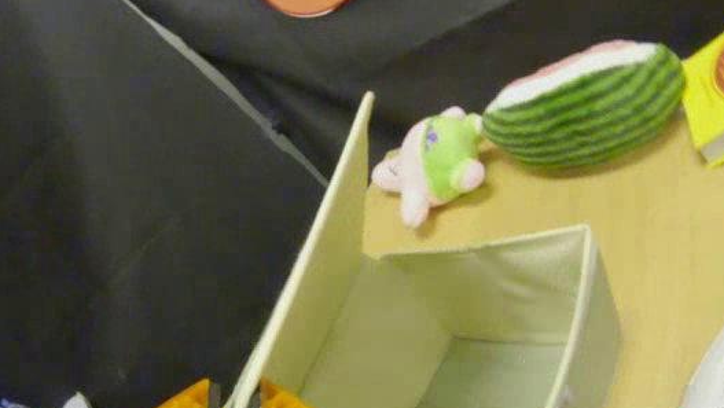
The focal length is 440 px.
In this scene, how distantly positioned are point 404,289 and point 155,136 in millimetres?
726

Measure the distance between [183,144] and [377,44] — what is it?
48.8 cm

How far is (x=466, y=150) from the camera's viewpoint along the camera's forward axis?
2.090 ft

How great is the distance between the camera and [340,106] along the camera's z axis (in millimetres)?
920

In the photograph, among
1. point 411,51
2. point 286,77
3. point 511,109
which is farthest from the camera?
point 286,77

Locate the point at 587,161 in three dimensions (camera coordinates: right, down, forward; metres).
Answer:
(0.308, -0.061, 0.531)

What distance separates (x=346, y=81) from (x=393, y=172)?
0.240 metres

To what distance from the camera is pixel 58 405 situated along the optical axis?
2.470ft

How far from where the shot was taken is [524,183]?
0.634 metres

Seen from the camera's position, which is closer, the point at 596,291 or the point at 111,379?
the point at 596,291

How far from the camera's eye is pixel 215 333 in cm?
96.4

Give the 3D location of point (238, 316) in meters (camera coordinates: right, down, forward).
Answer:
(-0.282, 0.309, 0.992)

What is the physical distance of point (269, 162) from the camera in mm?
1027

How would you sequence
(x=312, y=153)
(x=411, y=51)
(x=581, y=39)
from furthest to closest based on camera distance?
(x=312, y=153) > (x=411, y=51) > (x=581, y=39)

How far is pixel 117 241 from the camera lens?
84.4 cm

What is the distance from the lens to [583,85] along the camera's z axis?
465 millimetres

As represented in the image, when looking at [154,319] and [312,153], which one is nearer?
[154,319]

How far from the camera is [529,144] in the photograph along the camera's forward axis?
1.836ft

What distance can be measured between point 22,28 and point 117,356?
0.910 meters

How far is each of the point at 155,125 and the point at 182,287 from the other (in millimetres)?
427

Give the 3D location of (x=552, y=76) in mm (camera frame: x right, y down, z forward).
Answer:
(254, -177, 501)

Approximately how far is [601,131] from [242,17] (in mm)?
701
